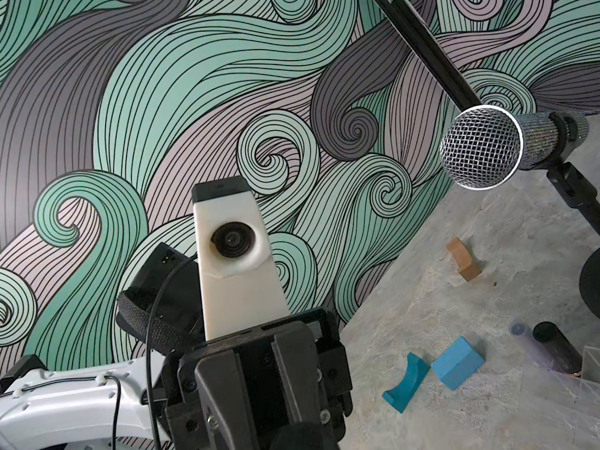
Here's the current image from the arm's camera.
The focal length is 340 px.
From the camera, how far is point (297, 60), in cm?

64.0 cm

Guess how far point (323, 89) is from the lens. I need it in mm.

663 mm

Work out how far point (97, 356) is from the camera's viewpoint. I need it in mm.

618 mm

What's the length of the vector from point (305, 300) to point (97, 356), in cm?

40.8 cm

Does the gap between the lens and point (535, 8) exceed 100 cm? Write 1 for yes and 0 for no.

0

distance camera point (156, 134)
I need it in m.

0.591 m

